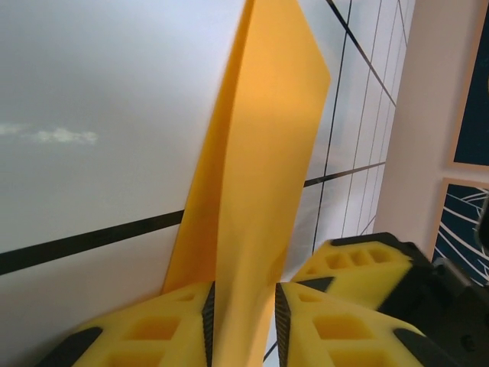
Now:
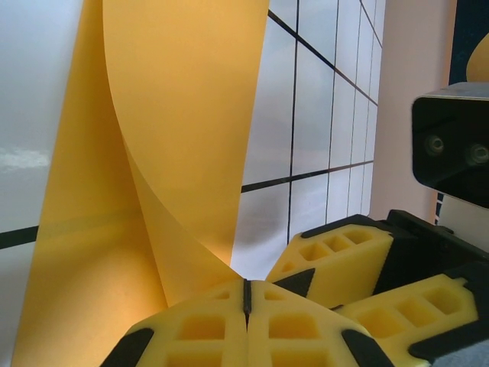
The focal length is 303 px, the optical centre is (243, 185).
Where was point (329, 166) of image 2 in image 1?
[353, 167]
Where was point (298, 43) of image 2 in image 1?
[346, 38]
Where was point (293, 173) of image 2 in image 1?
[326, 174]
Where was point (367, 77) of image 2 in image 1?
[392, 78]
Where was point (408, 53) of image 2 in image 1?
[431, 56]
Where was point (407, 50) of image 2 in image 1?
[431, 52]
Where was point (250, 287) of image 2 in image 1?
on the gripper
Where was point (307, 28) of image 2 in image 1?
[355, 23]
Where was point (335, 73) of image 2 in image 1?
[369, 72]
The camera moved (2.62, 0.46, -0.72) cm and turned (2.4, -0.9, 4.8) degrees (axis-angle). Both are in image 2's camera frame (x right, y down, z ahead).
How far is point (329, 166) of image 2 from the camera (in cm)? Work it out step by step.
Same point in image 1: (353, 167)
Lens distortion: small
With the camera's turn undone = (353, 167) rotated by (-2.4, 0.9, -4.8) degrees = (357, 170)
Disparity in x = 357 - 329 = 28 px
Pixels from centre = 357 - 243 = 114 px
Depth = (focal length * move right - pixels from centre * move ahead) / disparity = (303 * 2.62 - 114 * (-0.72)) / 28 = (793.86 - (-82.08)) / 28 = 875.94 / 28 = 31.3 cm
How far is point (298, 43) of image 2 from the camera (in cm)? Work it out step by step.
Same point in image 1: (346, 38)
Lens distortion: small
With the camera's turn undone = (346, 38) rotated by (-2.4, 0.9, -4.8) degrees = (337, 45)
Disparity in x = 337 - 298 = 39 px
Pixels from centre = 337 - 243 = 94 px
Depth = (focal length * move right - pixels from centre * move ahead) / disparity = (303 * 2.62 - 94 * (-0.72)) / 39 = (793.86 - (-67.68)) / 39 = 861.54 / 39 = 22.1 cm
